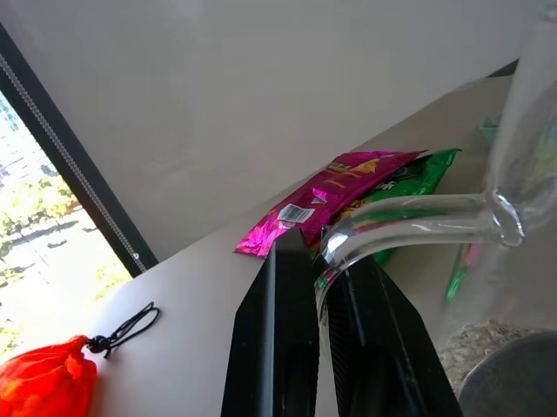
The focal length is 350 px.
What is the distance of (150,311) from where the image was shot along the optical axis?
390mm

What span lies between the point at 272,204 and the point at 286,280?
18.02 inches

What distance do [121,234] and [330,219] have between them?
431 millimetres

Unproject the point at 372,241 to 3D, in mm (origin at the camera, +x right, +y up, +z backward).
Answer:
(21, -7, -77)

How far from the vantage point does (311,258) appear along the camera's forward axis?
0.240 feet

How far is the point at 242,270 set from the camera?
1.272 feet

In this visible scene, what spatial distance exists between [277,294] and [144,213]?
1.956ft

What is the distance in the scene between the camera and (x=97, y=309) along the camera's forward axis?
44.3 cm

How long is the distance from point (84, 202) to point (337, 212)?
46.4 centimetres

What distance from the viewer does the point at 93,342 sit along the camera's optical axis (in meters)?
0.334

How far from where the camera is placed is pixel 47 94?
514 millimetres

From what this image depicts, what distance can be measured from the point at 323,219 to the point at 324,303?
0.257 m

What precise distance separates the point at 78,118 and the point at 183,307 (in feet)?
1.217

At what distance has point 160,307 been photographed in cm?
38.8

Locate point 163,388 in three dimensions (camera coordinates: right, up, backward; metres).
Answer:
(-0.094, -0.146, -0.277)

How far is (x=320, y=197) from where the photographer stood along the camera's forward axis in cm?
36.2

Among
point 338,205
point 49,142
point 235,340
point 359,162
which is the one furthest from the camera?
point 49,142

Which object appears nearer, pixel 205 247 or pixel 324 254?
pixel 324 254

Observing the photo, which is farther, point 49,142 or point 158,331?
point 49,142

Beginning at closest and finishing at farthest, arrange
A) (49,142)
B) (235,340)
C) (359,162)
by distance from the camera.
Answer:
1. (235,340)
2. (359,162)
3. (49,142)

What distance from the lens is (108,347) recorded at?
0.347 meters

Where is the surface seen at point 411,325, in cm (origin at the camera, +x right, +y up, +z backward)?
(2.4, -2.1, -6.3)
